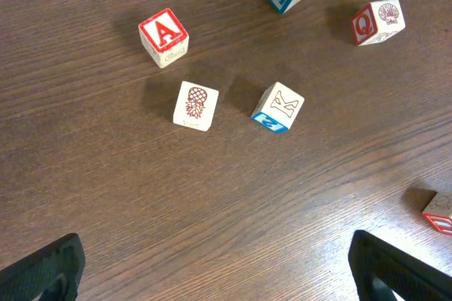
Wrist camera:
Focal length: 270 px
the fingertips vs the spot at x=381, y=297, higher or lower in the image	Higher
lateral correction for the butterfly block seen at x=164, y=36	Left
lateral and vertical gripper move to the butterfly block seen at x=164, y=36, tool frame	Left: 4.3 cm, up: 5.9 cm
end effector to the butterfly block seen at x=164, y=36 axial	16.6 cm
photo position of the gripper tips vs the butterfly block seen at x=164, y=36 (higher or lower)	Lower
